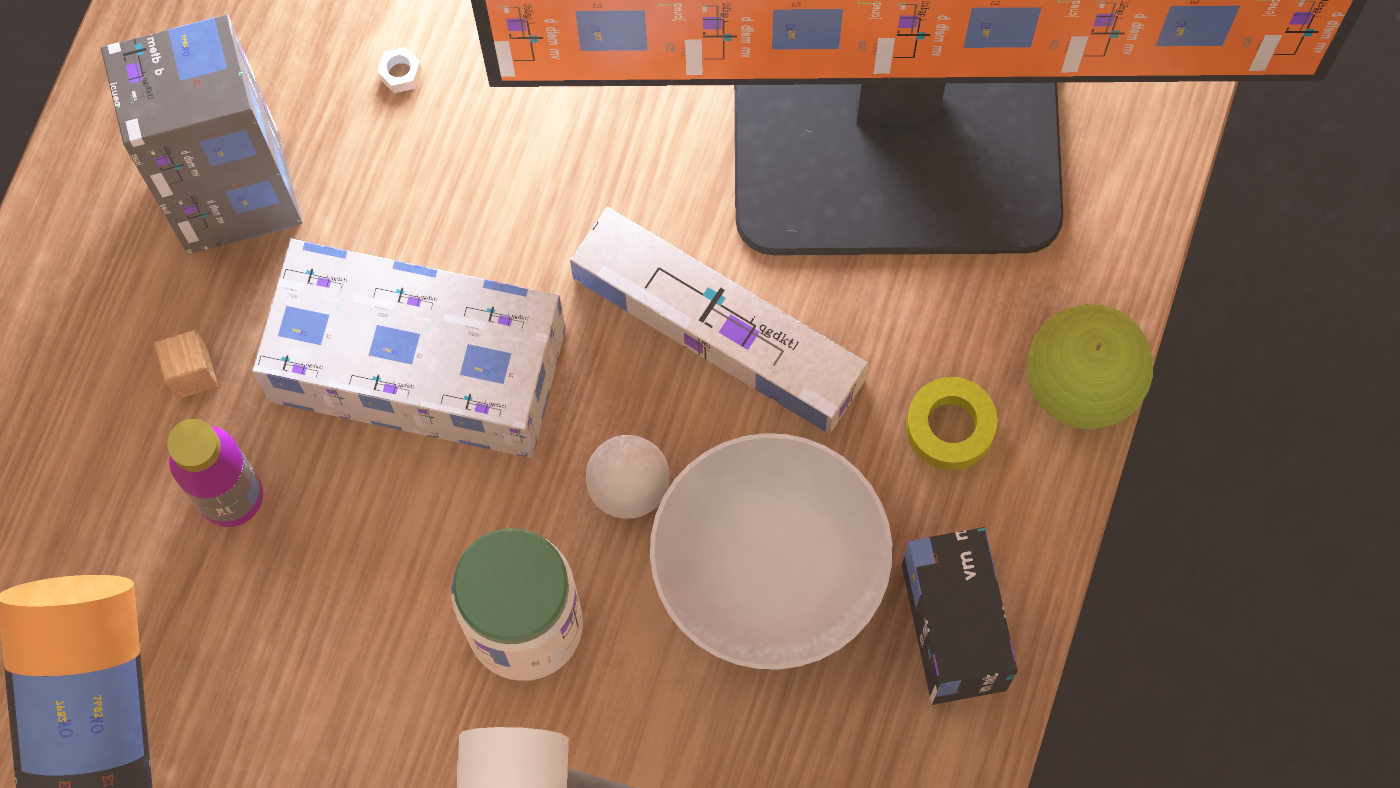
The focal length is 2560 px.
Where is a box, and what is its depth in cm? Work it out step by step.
Location: (958, 616)
Edges: (941, 535), (976, 696)
Apparent size = √((976 - 941)² + (696 - 535)²) = 165 px
Physical size ≈ 10.3 cm
Distance from the camera = focal length × physical size / apparent size = 2560 × 10.3 / 165 = 159.8 cm
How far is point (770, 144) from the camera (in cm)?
173.1
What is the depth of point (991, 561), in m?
1.585
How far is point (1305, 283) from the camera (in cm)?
259.6
